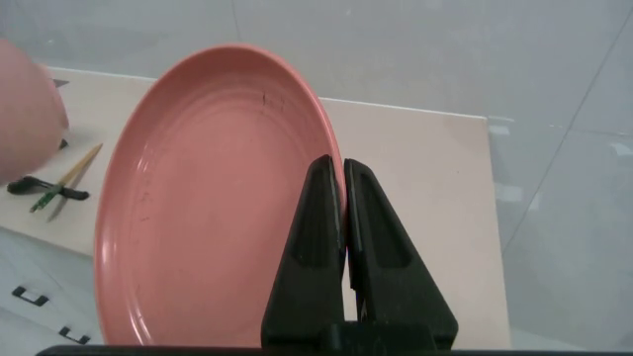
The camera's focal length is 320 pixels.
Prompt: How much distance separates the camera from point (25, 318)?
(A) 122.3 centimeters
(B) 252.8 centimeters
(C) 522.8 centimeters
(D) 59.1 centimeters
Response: (A)

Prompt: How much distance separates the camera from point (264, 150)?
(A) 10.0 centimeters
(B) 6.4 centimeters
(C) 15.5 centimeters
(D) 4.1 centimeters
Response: (C)

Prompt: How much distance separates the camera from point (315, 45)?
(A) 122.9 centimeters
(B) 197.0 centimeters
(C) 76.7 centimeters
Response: (C)

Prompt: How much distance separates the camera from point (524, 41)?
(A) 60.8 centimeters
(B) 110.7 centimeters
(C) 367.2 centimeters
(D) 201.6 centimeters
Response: (A)

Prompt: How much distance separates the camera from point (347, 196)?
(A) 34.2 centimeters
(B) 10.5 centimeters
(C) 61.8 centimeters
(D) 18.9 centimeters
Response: (B)

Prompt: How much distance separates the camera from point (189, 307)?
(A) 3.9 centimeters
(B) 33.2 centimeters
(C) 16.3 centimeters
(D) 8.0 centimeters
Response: (C)

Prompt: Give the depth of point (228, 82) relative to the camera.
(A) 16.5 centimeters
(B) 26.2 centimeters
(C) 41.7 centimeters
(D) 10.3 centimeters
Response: (A)

